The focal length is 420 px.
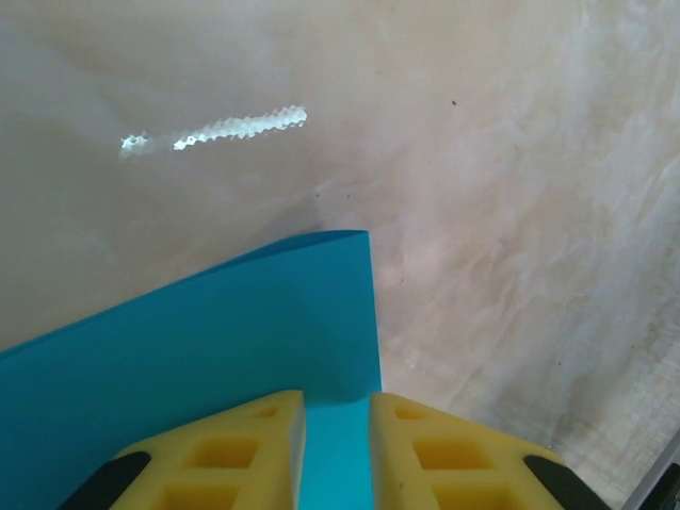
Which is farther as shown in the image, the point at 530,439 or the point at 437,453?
the point at 530,439

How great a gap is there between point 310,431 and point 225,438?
3.0cm

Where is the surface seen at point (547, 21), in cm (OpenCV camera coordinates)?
(5.4, -6.1, 10.9)

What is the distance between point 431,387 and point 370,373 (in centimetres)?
3.1

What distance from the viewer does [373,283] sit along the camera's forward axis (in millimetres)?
97

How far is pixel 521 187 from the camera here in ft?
0.402

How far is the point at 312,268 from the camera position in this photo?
3.23 inches

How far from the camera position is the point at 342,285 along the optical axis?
8.8 centimetres

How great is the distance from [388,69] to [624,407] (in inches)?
10.57

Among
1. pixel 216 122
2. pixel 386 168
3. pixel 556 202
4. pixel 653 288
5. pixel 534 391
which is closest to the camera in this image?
pixel 216 122

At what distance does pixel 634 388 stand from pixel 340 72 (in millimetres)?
277

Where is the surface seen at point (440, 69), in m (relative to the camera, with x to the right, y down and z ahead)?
(0.022, -0.040, 0.091)

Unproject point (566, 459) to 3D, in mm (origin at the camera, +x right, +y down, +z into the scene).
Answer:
(117, 105, 215)

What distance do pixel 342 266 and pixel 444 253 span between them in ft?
0.115

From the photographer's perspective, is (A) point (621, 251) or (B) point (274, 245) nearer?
(B) point (274, 245)

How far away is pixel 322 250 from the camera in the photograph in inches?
3.24

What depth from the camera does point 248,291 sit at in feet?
0.248

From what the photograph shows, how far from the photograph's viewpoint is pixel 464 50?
94 mm

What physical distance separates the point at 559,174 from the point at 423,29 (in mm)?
74

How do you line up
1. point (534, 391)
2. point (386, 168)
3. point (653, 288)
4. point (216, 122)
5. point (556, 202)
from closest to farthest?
point (216, 122)
point (386, 168)
point (556, 202)
point (534, 391)
point (653, 288)

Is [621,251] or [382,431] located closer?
[382,431]

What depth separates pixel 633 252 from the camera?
0.191 meters

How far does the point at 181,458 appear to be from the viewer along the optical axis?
62 millimetres
